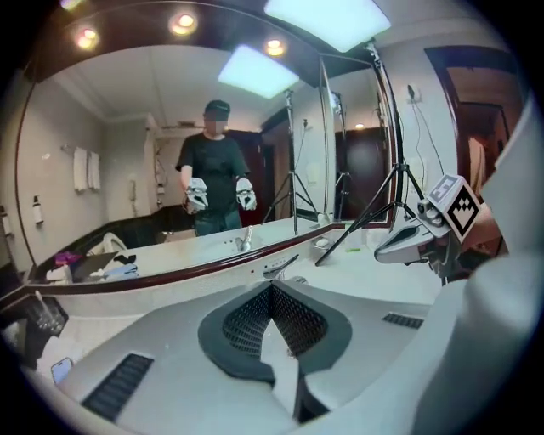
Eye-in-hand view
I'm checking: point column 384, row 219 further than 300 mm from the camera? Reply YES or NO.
YES.
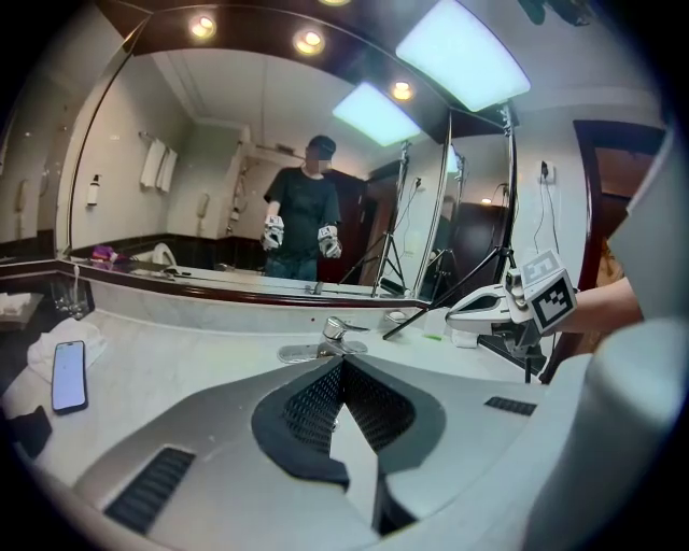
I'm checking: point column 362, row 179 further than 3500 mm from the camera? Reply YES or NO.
NO.
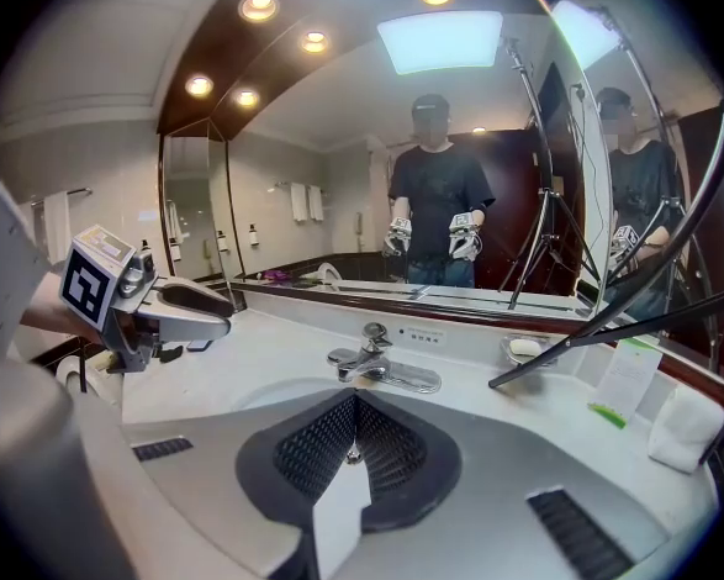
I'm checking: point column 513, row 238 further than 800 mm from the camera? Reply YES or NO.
YES.
